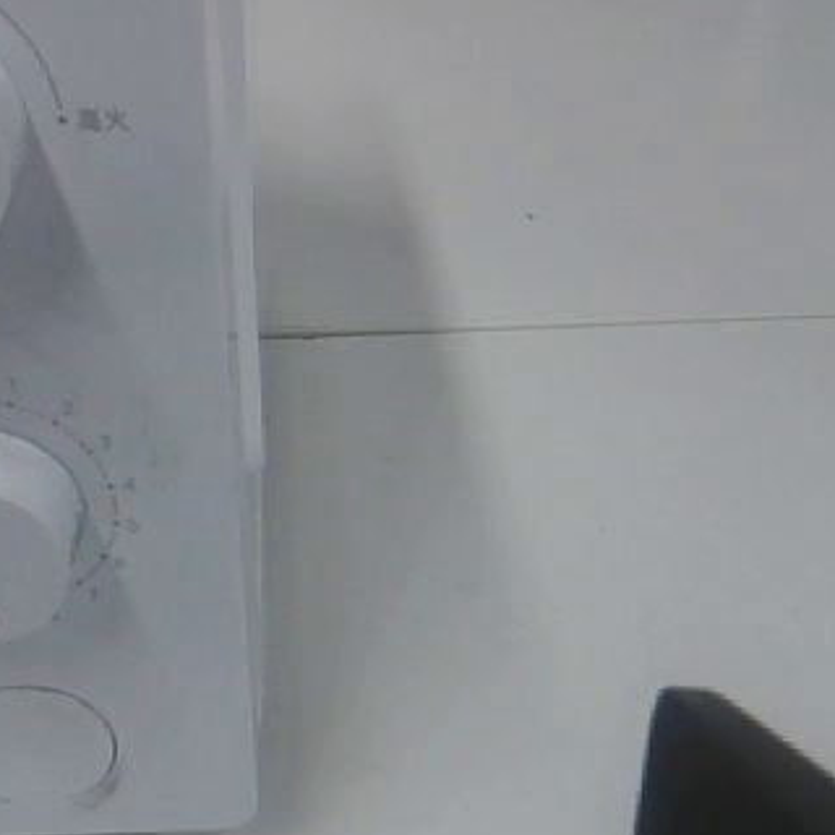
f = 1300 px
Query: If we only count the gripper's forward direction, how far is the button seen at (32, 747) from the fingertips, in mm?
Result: 131 millimeters from the fingertips.
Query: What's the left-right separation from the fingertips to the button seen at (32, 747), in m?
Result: Estimate: 0.045 meters left.
